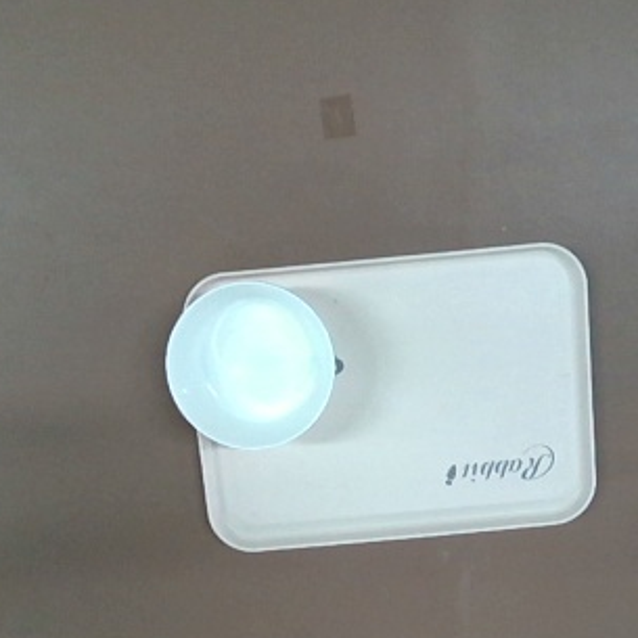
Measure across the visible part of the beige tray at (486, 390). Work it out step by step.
Real span ≈ 22.1 cm
Edge pixels: (383, 260), (408, 539)
Apparent span = √((408 - 383)² + (539 - 260)²) = 280 px
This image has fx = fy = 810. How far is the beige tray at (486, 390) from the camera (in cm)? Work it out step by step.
Distance from the camera = focal length · real span / apparent span = 810 · 22.1 / 280 = 63.9 cm
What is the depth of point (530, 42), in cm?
58.9
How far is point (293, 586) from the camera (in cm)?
66.0
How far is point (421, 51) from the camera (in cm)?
59.0
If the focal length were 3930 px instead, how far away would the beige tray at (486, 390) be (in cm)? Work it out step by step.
Distance from the camera = focal length · real span / apparent span = 3930 · 22.1 / 280 = 310.2 cm
